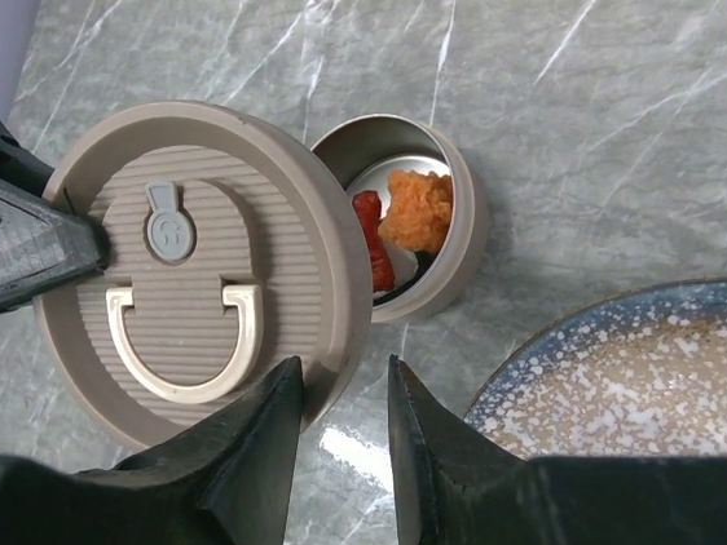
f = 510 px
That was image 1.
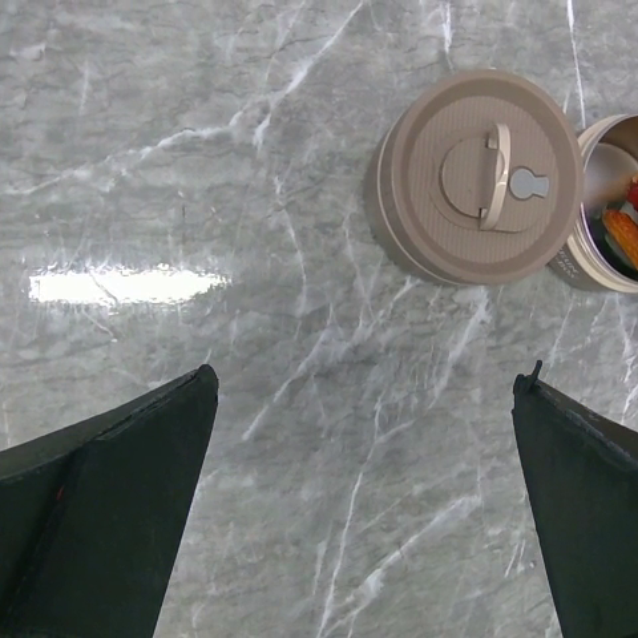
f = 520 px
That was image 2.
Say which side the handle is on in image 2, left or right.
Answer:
Right
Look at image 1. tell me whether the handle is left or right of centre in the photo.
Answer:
Left
